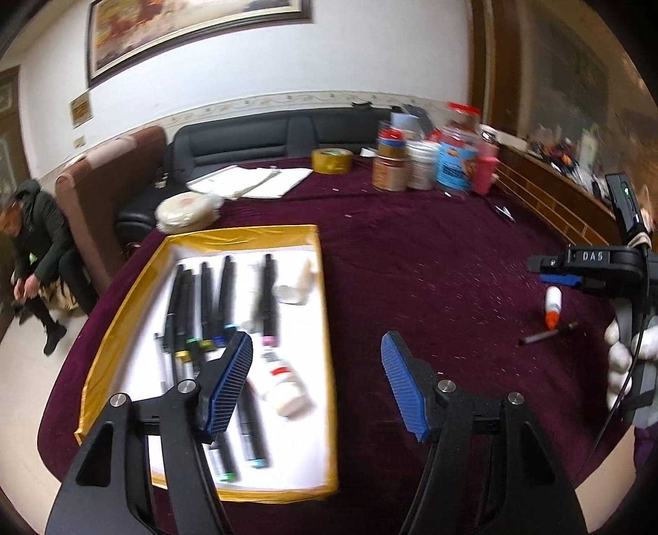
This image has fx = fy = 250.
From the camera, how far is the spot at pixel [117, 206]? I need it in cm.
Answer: Roughly 106.7cm
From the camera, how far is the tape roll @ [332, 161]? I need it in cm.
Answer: Roughly 61.4cm
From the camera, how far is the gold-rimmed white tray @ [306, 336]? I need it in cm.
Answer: Roughly 25.2cm
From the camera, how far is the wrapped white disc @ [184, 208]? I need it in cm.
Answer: Roughly 39.8cm
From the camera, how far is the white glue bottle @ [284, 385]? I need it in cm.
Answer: Roughly 18.0cm
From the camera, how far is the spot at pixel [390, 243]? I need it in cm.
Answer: Roughly 38.1cm
